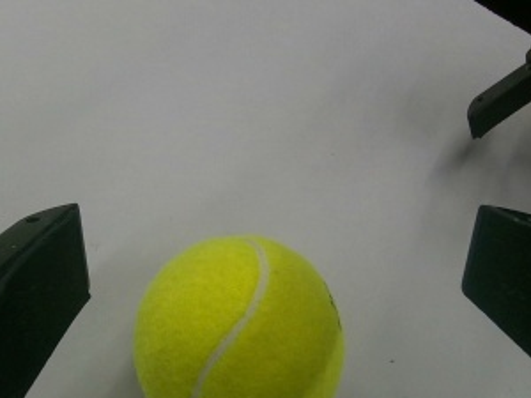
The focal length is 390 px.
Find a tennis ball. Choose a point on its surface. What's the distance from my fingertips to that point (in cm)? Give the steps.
Where the fingertips would meet: pixel (268, 219), depth ≈ 11.2 cm
Tennis ball: pixel (239, 335), depth ≈ 9.6 cm
Ahead = object depth - fingertip depth = 9.6 - 11.2 = -1.6 cm
Right of the fingertips ≈ -0.8 cm
Down from the fingertips ≈ 2.9 cm
Total distance = sqrt(ahead^2 + right^2 + down^2) = sqrt((-1.6)^2 + (-0.8)^2 + 2.9^2) = 3.4 cm
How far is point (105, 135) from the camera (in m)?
0.190
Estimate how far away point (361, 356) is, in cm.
16.8
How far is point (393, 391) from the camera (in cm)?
16.4
